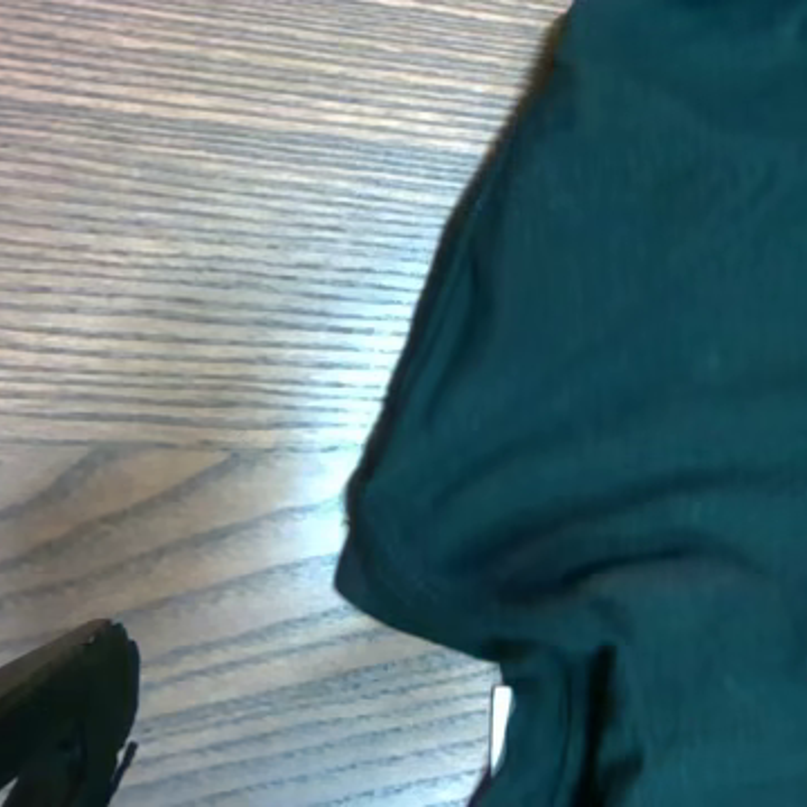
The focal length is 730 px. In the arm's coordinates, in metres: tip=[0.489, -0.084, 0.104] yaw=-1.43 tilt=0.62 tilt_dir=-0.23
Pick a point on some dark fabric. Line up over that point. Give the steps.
Dark fabric: pixel (792, 411)
Going straight down, the gripper lands at: (379, 568)
Gap right in the picture: about 0.133 m
Gap up in the picture: about 0.049 m
Picture right, in the arm's axes = (cos(yaw), sin(yaw)) = (cos(-1.43), sin(-1.43)) = (0.140, -0.990)
Picture up, in the arm's axes = (-sin(yaw), cos(yaw)) = (0.990, 0.140)
Move = gap right * picture right + gap up * picture up = 0.133 * (0.140, -0.990) + 0.049 * (0.990, 0.140) = (0.067, -0.125) m
Goal = tip + move = (0.489, -0.084) + (0.067, -0.125) = (0.556, -0.209) m
Length of the move = sqrt(0.067^2 + (-0.125)^2) = 0.142 m
Lined up to begin with (within 0.02 m)? 0.142 >= 0.02, so no
